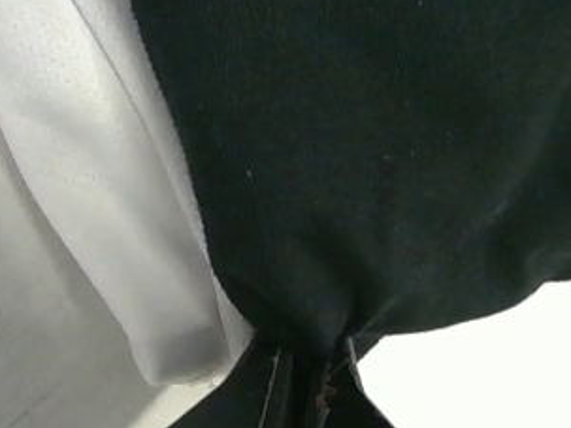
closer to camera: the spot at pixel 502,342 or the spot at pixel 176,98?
the spot at pixel 176,98

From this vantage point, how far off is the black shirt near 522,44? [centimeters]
15.2 cm

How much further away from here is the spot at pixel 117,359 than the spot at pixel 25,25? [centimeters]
2.9 cm

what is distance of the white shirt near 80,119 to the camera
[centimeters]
11.9 cm

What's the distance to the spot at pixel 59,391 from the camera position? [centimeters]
13.1 cm

